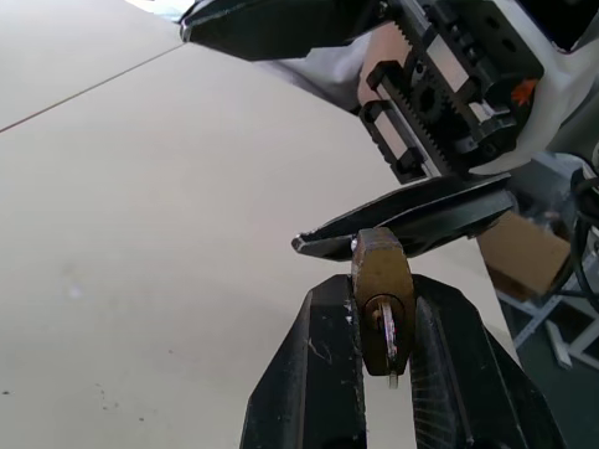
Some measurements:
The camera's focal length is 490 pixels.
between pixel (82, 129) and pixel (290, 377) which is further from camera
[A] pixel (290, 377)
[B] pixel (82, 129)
[B]
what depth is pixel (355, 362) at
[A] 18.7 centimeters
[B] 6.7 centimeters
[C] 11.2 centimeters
[B]
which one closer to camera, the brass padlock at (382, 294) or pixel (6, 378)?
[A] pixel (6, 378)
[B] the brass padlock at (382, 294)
[B]
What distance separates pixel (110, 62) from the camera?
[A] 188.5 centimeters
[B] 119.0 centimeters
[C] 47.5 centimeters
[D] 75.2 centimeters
[C]
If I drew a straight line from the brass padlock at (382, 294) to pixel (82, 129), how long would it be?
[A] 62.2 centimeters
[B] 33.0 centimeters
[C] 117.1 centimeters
[B]
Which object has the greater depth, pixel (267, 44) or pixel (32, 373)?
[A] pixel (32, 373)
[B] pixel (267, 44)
[A]
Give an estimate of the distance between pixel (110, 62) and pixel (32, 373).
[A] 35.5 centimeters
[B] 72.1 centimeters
[A]
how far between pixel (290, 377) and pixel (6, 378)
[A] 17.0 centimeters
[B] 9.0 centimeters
[A]
